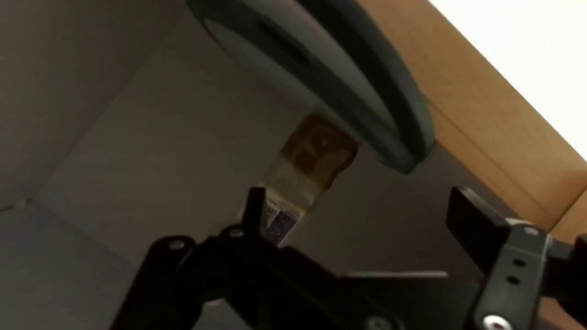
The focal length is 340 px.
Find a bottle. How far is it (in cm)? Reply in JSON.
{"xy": [316, 153], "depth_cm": 33.3}
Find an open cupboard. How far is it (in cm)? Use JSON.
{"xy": [486, 115], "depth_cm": 24.5}
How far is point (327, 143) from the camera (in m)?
0.336
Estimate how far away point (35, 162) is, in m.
0.415
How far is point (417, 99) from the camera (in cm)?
20.8
